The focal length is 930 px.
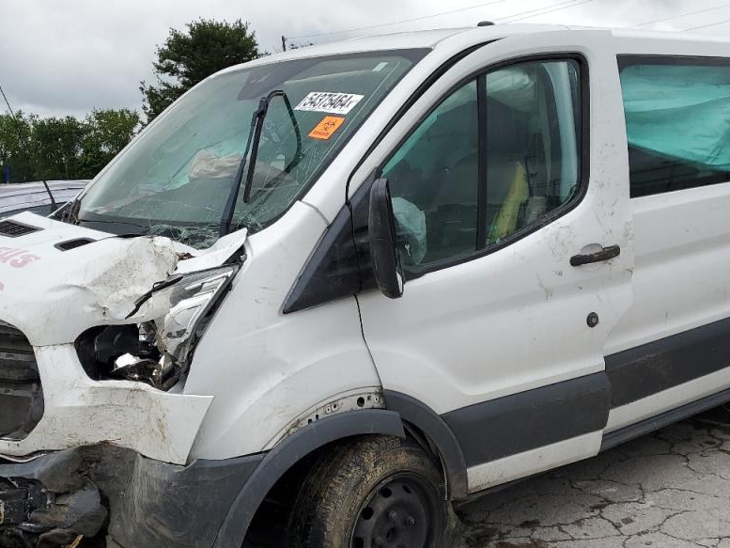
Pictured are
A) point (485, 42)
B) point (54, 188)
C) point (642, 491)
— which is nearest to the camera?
point (485, 42)

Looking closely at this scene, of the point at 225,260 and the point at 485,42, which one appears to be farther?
the point at 485,42

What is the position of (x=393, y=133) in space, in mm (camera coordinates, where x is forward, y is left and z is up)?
(3361, -103, 501)

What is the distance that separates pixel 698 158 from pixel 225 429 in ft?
8.81

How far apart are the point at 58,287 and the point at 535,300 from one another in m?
1.77

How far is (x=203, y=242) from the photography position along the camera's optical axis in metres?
3.33

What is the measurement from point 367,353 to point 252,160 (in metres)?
0.85

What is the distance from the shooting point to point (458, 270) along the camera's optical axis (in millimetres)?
3457

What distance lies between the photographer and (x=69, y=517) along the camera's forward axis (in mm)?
3019

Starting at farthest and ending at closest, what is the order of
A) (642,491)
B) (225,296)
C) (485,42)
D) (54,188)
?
(54,188) → (642,491) → (485,42) → (225,296)

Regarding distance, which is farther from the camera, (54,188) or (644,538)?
(54,188)

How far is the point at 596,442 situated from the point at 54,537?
2.22 m

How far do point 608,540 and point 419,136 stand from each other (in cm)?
193

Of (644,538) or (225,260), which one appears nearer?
(225,260)

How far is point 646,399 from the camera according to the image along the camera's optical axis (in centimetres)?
419

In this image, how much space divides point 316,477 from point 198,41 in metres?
64.2

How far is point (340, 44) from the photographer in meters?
4.23

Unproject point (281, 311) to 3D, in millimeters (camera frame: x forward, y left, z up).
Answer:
(3047, 270, -123)

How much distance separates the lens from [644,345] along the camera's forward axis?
4.13 m

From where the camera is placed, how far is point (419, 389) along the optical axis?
3367 millimetres

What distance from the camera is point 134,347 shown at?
10.1 feet

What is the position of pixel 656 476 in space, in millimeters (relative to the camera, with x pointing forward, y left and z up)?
(4648, -1495, -1035)

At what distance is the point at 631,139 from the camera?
404cm
